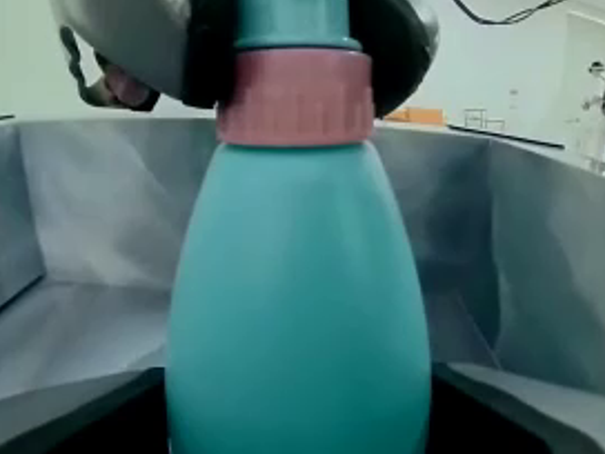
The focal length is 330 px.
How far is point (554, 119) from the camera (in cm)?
367.1
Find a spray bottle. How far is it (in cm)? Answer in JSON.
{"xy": [299, 339], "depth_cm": 5.6}
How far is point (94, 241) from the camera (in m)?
0.24
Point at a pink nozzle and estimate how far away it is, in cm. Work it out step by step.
Pixel: (292, 99)
Opposite edges: (295, 50), (295, 145)
Span in the image = 145 - 50 = 95 px
True span ~ 1.7 cm
Distance from the camera = focal length * true span / span in the image = 330 * 1.7 / 95 = 5.9 cm
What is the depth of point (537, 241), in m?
0.15
